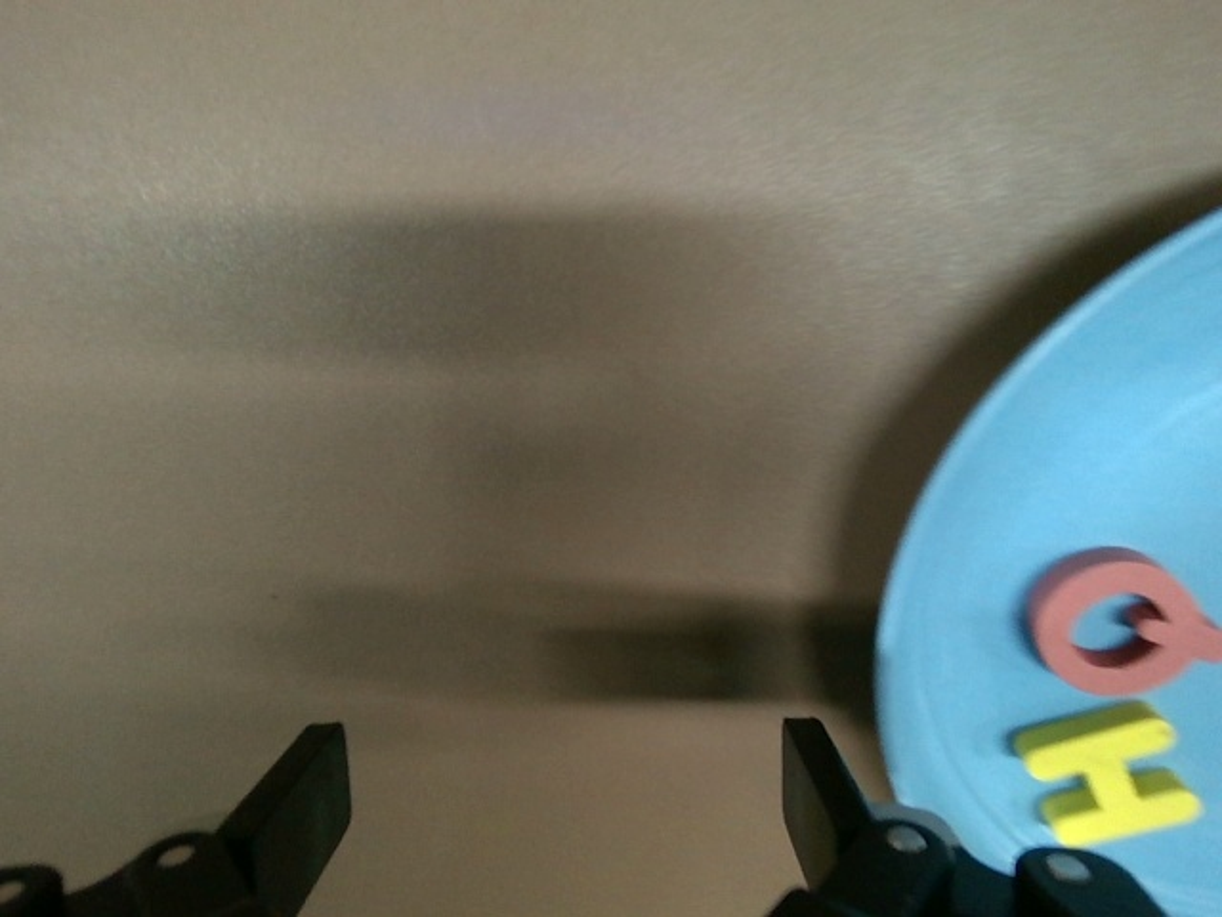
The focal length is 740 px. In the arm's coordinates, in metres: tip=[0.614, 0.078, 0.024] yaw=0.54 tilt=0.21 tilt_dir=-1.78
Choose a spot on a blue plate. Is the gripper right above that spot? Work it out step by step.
Blue plate: pixel (993, 574)
Going straight down, the gripper lands at: (586, 667)
Error right in the picture: about 0.093 m
Error up in the picture: about 0.033 m
Picture right, in the arm's axes = (cos(yaw), sin(yaw)) = (cos(0.54), sin(0.54)) = (0.858, 0.514)
Picture up, in the arm's axes = (-sin(yaw), cos(yaw)) = (-0.514, 0.858)
Move = error right * picture right + error up * picture up = 0.093 * (0.858, 0.514) + 0.033 * (-0.514, 0.858) = (0.063, 0.076) m
Goal = tip + move = (0.614, 0.078) + (0.063, 0.076) = (0.677, 0.154) m
Distance to move = sqrt(0.063^2 + 0.076^2) = 0.099 m
Lined up (within 0.02 m)? 0.099 >= 0.02, so no
